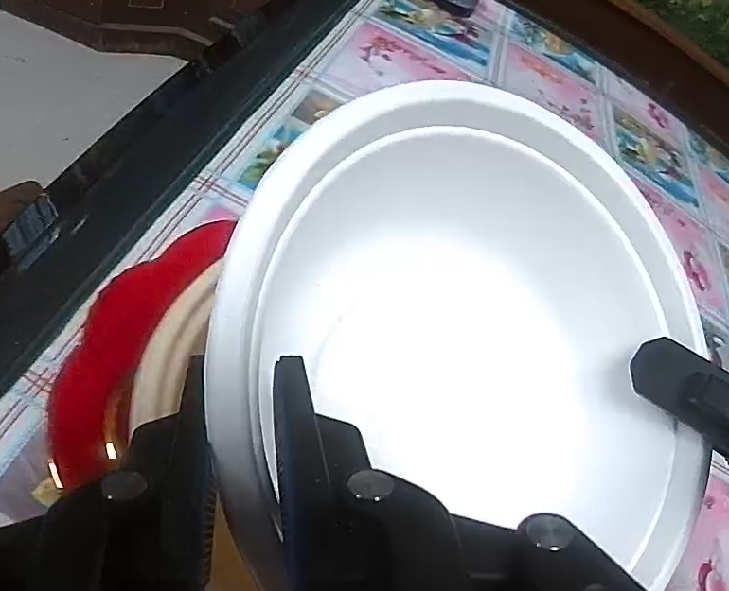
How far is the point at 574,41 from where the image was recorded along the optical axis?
2.315ft

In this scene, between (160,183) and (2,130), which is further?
(2,130)

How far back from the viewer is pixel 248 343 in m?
0.11

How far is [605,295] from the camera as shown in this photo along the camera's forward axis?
18.0cm

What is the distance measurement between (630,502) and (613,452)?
1.8cm

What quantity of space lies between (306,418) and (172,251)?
14.6 centimetres

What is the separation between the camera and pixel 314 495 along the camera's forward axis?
0.08m

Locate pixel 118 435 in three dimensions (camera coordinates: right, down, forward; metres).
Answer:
(-0.079, 0.048, 0.177)

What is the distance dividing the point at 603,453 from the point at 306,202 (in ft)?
0.40

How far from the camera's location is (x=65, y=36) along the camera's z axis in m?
1.41

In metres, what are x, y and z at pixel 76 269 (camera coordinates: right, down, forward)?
(-0.132, -0.010, 0.245)

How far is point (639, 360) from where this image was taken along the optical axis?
0.537ft

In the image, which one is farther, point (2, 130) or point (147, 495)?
point (2, 130)

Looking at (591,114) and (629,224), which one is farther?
(591,114)

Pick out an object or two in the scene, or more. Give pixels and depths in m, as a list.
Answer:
- white plate (453,327): 0.176 m
- tan bowl (173,338): 0.154 m

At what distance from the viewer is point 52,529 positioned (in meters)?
0.07

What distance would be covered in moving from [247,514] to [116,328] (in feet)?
0.39

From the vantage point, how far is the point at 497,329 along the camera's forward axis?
181 mm
